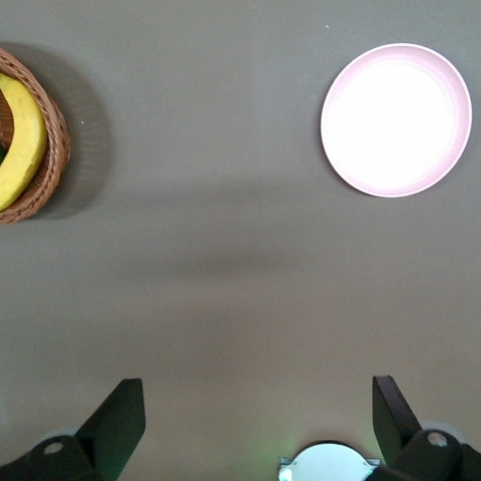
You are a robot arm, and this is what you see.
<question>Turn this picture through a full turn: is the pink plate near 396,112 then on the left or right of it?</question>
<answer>Right.</answer>
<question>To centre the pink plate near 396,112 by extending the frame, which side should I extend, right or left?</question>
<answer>Right.</answer>
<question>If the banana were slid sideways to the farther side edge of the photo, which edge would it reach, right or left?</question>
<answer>Right.</answer>
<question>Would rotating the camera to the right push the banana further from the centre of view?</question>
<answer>Yes.</answer>
